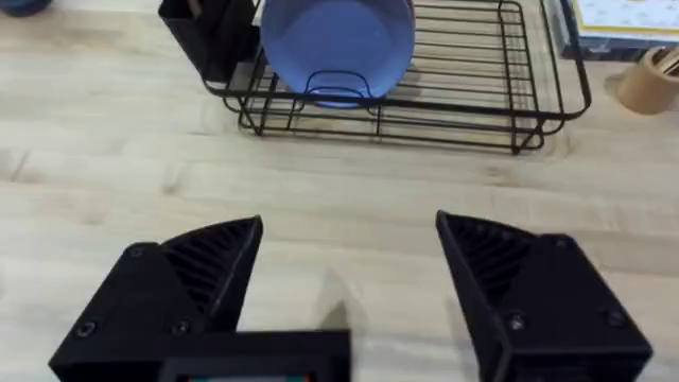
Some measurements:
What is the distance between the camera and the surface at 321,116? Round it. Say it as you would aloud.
Fifty-one centimetres
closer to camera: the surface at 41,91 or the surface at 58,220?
The surface at 58,220
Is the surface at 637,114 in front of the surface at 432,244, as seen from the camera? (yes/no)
No
